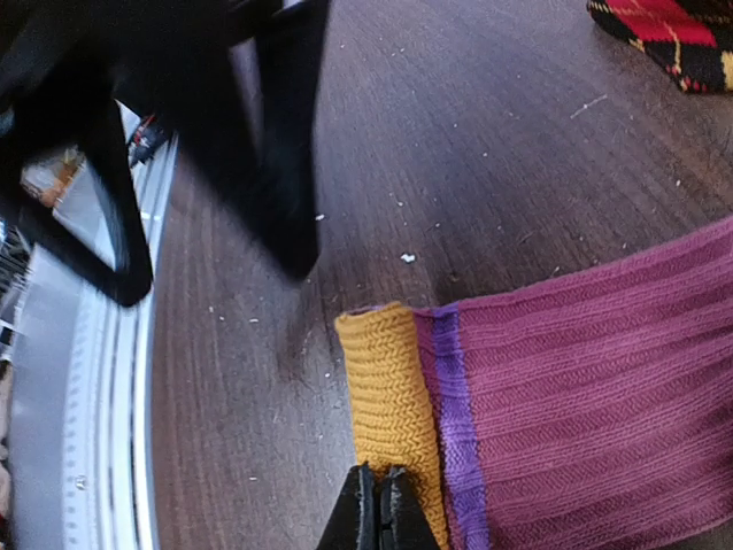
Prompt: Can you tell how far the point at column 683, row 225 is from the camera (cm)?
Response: 8.6 cm

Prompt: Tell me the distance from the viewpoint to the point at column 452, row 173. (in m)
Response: 0.137 m

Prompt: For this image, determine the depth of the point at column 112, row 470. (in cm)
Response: 17.2 cm

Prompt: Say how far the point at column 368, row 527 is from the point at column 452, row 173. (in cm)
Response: 11.6 cm

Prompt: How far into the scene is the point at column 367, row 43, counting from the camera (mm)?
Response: 213 mm

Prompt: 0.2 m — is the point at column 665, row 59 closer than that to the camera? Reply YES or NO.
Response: YES

